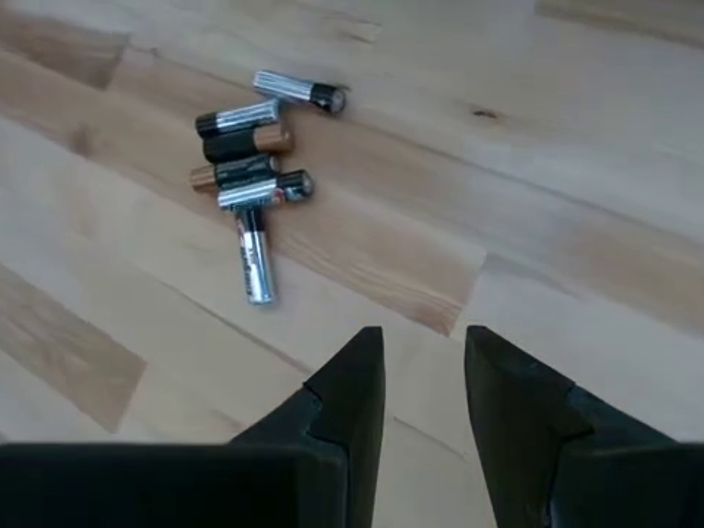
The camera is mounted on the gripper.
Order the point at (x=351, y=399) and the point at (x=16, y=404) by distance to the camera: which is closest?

the point at (x=351, y=399)

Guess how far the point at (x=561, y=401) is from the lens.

~68 millimeters

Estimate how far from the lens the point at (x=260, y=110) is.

~250 millimeters

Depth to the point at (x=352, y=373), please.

~79 millimeters

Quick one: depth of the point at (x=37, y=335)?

~305 millimeters

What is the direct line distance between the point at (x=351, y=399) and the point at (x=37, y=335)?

~307 millimeters

